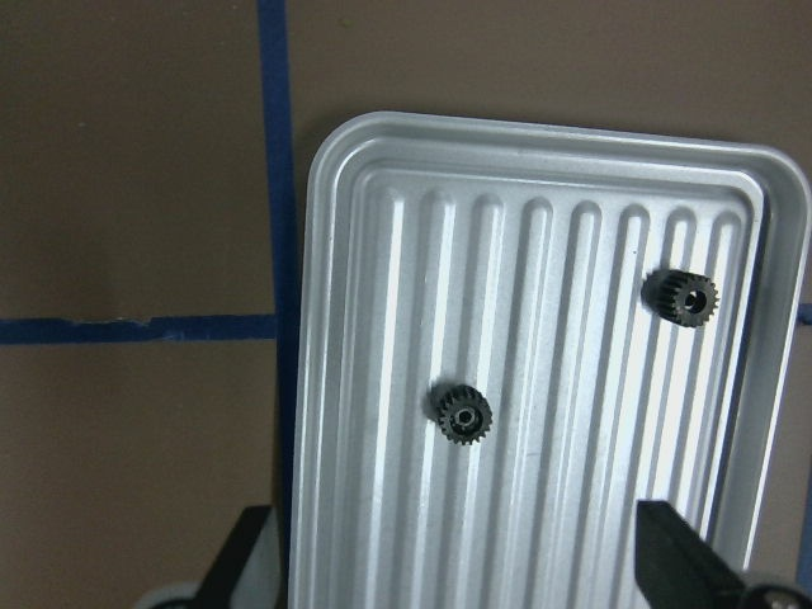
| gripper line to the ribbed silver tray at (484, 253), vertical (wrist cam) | 7.2cm up |
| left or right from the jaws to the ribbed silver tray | Right |
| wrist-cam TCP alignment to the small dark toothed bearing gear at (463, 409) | 0.9cm right; 1.1cm up |
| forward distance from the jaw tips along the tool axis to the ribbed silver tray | 7.8cm |
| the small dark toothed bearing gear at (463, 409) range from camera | 23.2cm |
